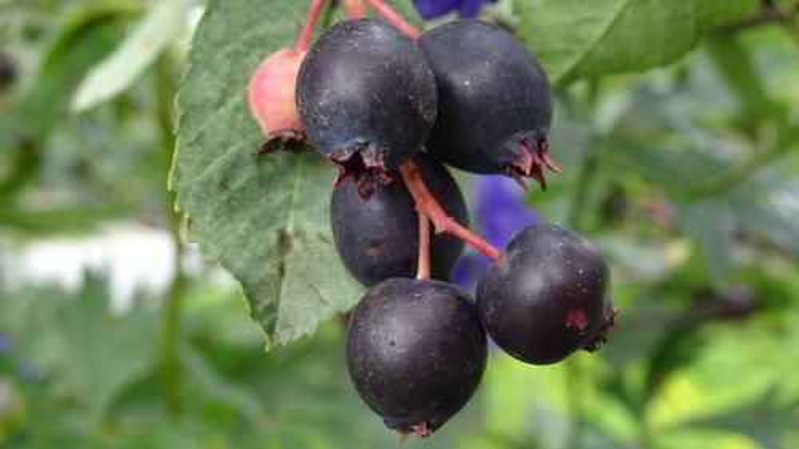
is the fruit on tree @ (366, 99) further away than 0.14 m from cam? No
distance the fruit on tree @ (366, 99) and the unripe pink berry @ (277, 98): About 0.012 m
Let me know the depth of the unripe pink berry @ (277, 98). About 0.120 m
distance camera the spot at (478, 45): About 0.116 m
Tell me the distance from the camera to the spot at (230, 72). About 0.126 m
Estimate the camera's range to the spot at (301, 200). About 0.126 m
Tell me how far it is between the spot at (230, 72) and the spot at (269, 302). About 0.019 m
